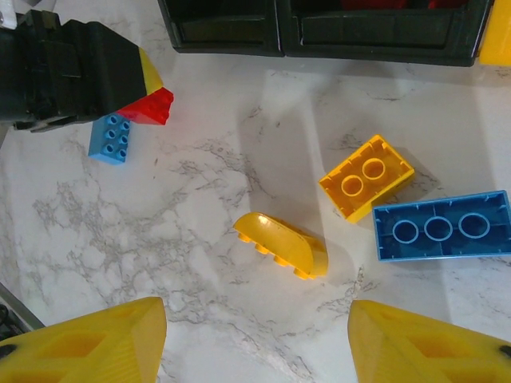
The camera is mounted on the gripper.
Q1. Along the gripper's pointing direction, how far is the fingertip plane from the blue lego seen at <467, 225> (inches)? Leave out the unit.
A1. 2.8

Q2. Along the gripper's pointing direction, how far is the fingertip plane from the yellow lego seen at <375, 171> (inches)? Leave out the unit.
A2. 4.3

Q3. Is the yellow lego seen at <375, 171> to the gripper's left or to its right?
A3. right

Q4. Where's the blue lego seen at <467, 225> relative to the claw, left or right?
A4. right

